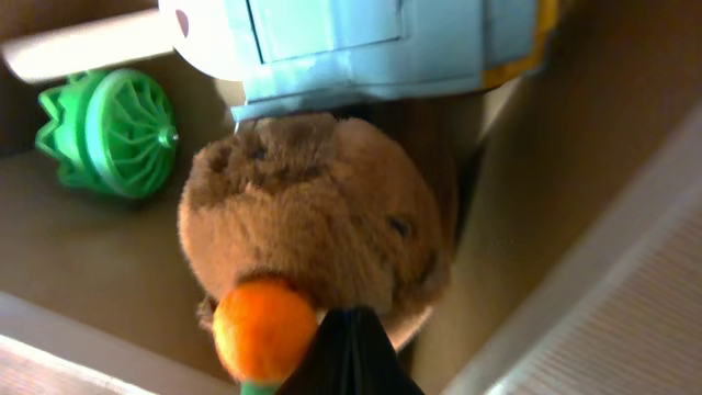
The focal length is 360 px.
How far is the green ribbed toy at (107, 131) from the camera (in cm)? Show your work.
Actual size ≈ 4.5 cm
Endpoints: (102, 193), (112, 71)
Apparent size = √((112 - 102)² + (193 - 71)²) = 122 px
Distance = focal length · actual size / apparent size = 360 · 4.5 / 122 = 13.3 cm
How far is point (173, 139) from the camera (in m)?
0.14
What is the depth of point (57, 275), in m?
0.11
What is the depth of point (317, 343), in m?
0.07
